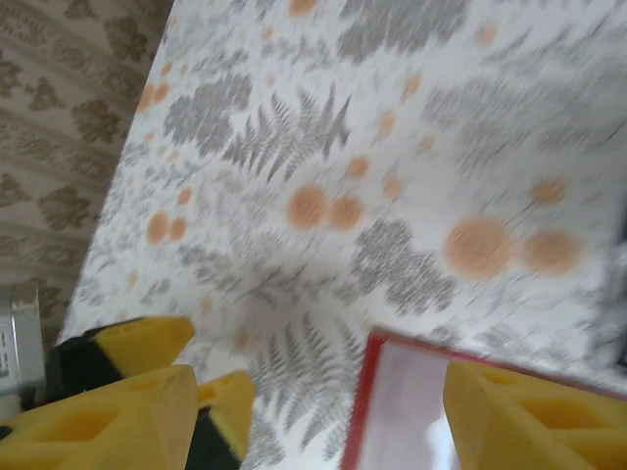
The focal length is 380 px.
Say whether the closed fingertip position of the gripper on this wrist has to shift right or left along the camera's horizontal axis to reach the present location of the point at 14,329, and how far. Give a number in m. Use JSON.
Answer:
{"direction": "left", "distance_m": 0.131}

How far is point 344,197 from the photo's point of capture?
1.042 ft

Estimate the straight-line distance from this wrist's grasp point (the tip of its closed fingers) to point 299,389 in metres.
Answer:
0.22

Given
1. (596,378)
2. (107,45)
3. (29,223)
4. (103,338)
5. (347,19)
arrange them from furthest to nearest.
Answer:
1. (107,45)
2. (29,223)
3. (347,19)
4. (103,338)
5. (596,378)

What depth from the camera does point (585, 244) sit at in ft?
0.71

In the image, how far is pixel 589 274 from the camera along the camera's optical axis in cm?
21.3

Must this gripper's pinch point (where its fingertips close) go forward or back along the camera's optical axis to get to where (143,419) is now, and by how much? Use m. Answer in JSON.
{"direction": "back", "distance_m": 0.026}

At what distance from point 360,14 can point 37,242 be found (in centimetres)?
52.9

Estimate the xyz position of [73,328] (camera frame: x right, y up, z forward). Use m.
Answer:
(-0.324, -0.125, 0.506)

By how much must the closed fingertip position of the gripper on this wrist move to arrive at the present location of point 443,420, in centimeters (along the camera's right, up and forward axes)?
(7.6, -7.7, 13.7)

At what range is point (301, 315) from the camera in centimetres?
31.3

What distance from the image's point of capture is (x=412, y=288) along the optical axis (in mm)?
267

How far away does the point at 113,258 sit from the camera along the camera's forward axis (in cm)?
49.3

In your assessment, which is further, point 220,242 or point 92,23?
point 92,23

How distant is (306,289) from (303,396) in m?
0.08

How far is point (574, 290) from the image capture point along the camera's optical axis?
0.706ft

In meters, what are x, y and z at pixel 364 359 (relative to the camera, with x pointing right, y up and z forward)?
(0.035, -0.089, 0.273)

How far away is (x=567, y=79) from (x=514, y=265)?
12.6 cm

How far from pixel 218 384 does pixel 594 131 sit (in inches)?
10.20

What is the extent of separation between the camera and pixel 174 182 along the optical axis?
45.8 centimetres

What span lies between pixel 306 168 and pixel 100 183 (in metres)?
0.42

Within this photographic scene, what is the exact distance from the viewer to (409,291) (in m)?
0.27

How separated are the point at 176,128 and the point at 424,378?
412mm

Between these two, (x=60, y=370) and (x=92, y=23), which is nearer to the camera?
(x=60, y=370)

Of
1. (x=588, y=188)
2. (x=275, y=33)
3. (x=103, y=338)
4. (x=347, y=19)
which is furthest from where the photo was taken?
(x=275, y=33)

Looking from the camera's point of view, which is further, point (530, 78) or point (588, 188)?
point (530, 78)

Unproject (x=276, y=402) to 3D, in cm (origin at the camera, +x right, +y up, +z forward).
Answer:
(-3.2, -13.5, 30.5)
